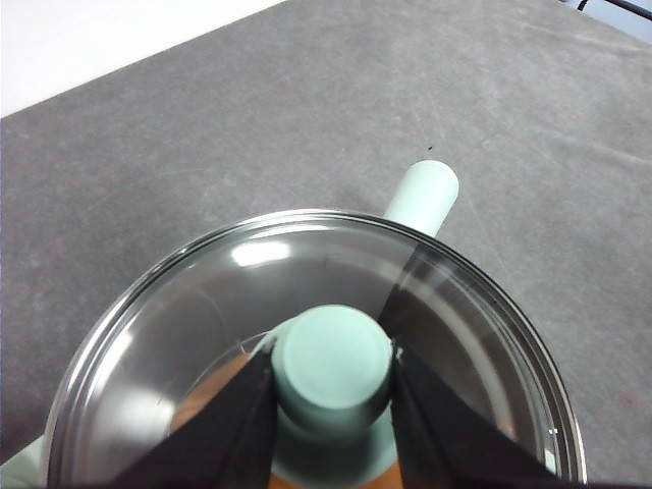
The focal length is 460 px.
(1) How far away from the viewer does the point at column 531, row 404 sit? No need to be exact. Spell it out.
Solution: Fifteen centimetres
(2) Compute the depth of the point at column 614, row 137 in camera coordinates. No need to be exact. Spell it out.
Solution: Forty-seven centimetres
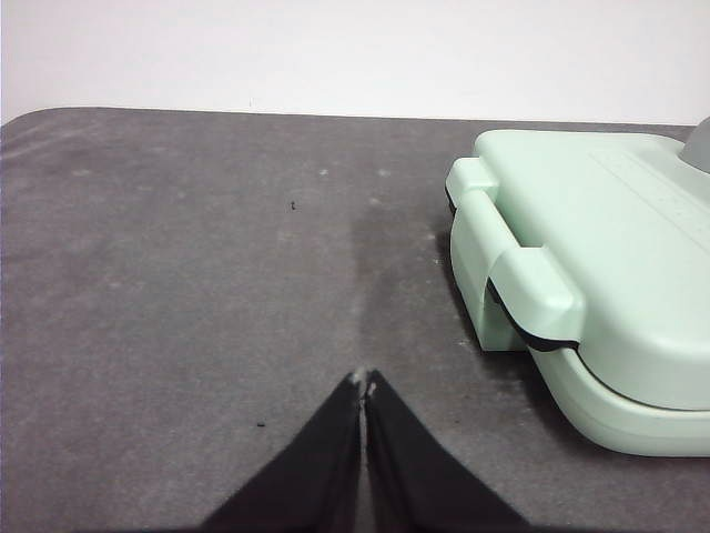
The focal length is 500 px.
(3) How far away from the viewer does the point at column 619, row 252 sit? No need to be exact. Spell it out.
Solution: Twenty-four centimetres
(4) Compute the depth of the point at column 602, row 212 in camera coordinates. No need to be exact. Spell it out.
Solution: Twenty-eight centimetres
